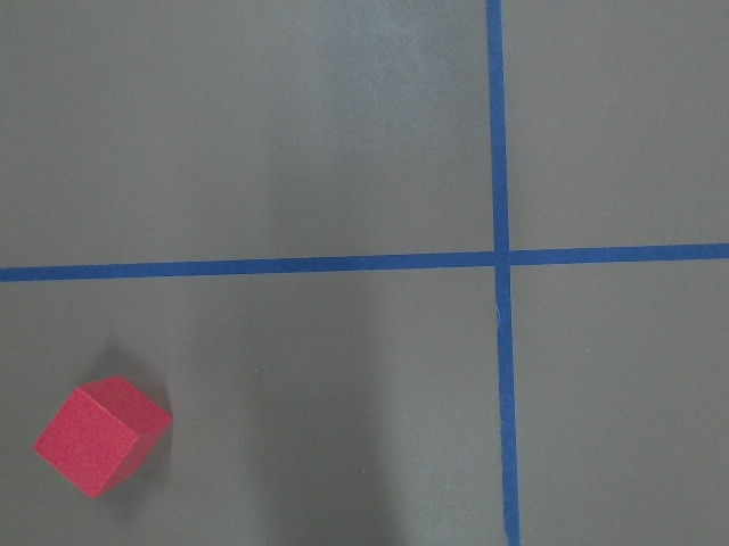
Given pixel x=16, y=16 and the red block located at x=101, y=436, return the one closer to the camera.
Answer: the red block located at x=101, y=436
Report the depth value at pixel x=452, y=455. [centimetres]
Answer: 35.8 centimetres
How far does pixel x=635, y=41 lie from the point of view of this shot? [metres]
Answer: 0.356 metres
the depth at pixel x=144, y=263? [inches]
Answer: 14.8 inches
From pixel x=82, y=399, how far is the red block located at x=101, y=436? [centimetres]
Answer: 2.5 centimetres
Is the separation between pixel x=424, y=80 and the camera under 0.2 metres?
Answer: no
